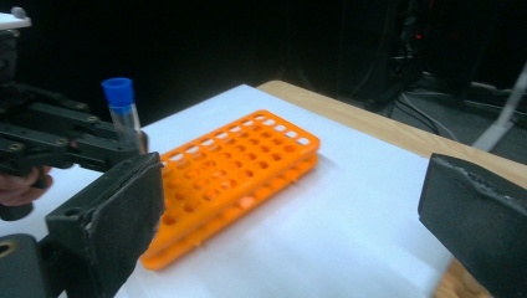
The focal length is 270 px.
Q: Which way should a virtual pan shift the view, right or left, so that the blue-capped test tube drifts toward the centre?
A: left
Q: Would the blue-capped test tube be left of centre in a horizontally flipped copy of this image?
A: no
